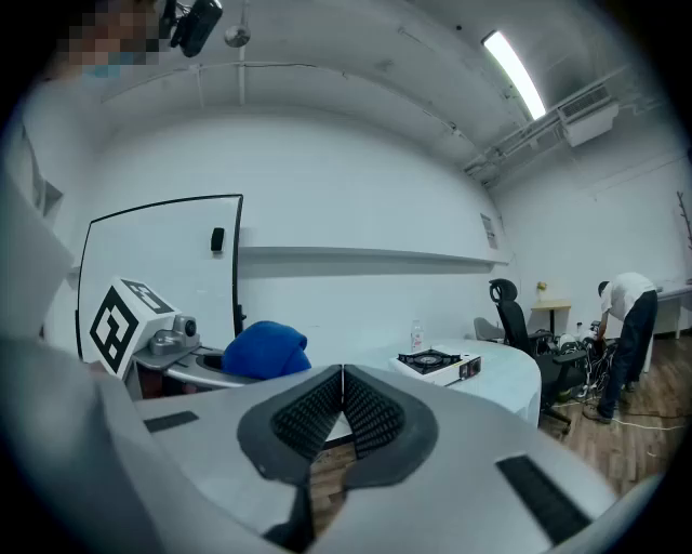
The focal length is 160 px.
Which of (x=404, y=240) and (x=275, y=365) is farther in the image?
(x=404, y=240)

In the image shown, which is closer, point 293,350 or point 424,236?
point 293,350

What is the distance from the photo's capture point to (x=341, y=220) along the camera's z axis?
105.2 centimetres

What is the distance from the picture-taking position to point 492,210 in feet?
7.36

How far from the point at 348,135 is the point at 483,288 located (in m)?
2.49

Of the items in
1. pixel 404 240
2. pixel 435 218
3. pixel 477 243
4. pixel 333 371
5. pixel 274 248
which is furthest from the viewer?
pixel 477 243

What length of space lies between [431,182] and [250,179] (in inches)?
71.07

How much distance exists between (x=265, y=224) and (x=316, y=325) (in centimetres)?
70.3

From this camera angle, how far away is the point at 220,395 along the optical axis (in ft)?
0.16

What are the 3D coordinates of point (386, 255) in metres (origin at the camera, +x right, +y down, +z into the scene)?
(0.330, -0.210, 1.300)

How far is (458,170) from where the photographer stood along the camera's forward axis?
198.2cm

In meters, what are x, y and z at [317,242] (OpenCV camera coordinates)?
(-0.175, -0.236, 0.971)

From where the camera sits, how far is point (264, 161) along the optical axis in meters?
0.91

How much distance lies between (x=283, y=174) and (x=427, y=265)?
145.5cm

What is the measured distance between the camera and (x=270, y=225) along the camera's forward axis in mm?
883

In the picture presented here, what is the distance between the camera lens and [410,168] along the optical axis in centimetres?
146.4

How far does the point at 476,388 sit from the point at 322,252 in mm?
1076

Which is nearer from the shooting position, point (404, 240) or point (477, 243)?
point (404, 240)

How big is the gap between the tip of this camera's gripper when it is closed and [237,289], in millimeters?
720

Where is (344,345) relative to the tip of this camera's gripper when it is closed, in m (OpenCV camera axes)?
(-0.005, 0.394, 0.991)

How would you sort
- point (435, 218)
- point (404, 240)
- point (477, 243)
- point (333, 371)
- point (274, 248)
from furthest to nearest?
point (477, 243) > point (435, 218) > point (404, 240) > point (274, 248) > point (333, 371)

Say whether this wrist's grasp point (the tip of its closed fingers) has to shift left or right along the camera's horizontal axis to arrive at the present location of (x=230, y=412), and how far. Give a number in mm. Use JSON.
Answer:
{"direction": "left", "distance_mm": 33}

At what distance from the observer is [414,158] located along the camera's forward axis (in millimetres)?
1542

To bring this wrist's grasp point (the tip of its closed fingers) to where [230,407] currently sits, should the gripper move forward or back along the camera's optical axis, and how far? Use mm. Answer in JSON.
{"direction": "back", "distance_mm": 64}

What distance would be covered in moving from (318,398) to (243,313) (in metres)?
1.03

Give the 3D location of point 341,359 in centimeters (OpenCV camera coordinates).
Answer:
(-3.5, 54.4, 107.4)

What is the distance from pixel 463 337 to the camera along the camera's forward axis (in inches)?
62.36
